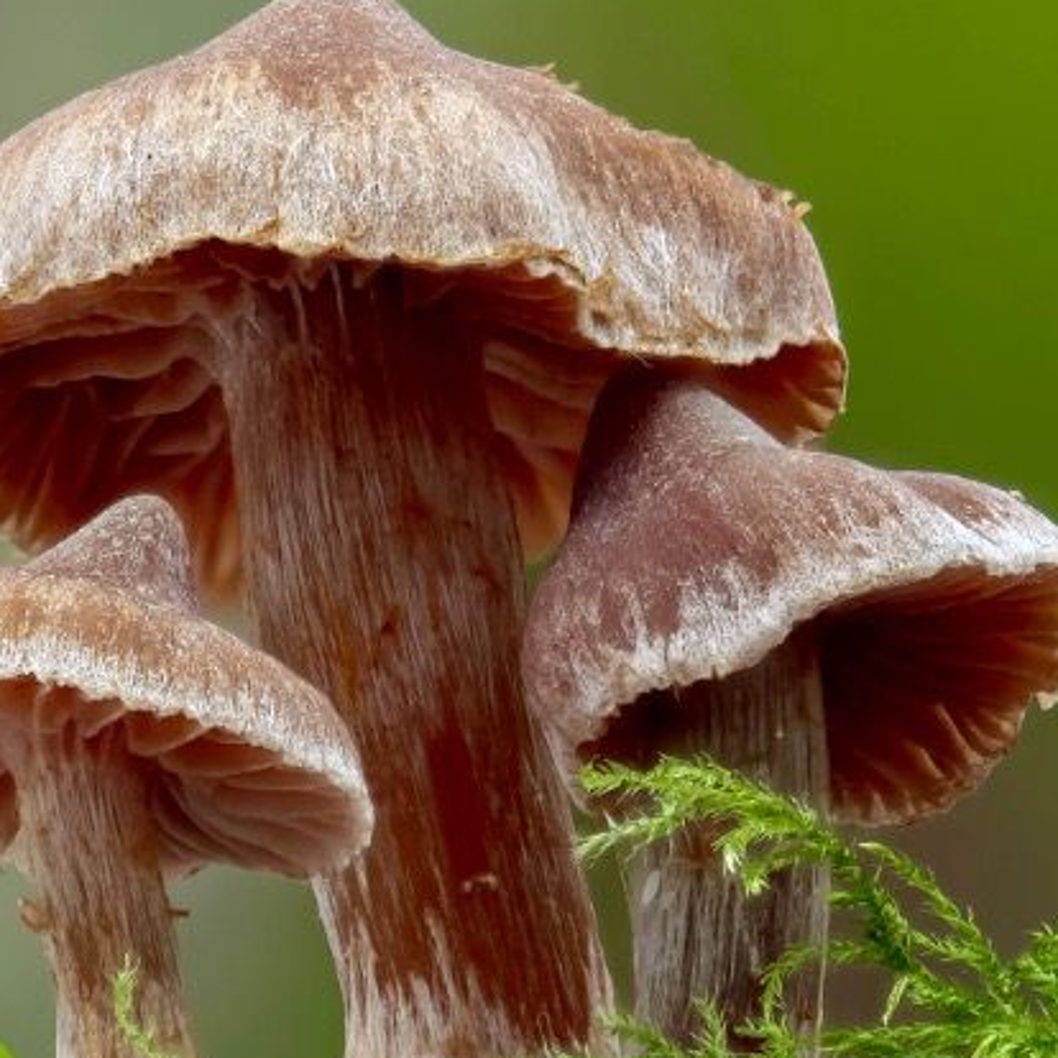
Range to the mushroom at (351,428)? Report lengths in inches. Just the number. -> 2.7
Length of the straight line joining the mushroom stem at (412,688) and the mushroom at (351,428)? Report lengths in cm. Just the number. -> 0.6
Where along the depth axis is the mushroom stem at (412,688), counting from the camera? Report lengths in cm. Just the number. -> 6.8
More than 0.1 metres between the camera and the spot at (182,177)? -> Nope.
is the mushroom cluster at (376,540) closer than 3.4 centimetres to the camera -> Nope.
